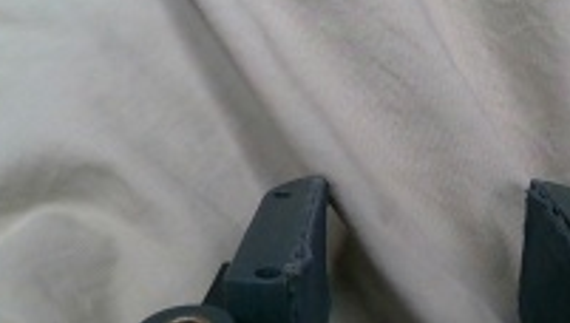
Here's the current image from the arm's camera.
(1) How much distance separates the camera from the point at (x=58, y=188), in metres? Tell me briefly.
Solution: Roughly 0.150 m.
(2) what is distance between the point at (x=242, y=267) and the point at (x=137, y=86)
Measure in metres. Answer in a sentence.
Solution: It comes to 0.096 m.
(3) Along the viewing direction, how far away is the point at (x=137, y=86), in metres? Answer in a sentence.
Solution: It's roughly 0.165 m from the lens.
